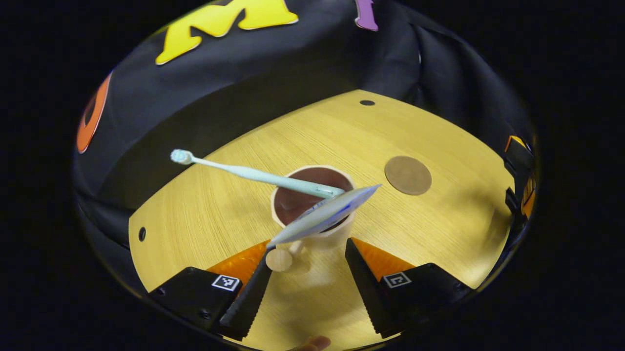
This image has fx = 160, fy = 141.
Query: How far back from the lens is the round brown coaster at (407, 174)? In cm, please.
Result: 26.1
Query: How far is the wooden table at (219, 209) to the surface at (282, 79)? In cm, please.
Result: 37.8
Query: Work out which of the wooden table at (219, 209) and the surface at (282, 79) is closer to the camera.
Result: wooden table at (219, 209)
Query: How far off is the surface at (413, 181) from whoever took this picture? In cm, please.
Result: 24.8
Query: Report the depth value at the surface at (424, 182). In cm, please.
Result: 24.1
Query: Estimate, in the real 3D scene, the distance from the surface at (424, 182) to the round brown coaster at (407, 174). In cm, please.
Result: 4.0
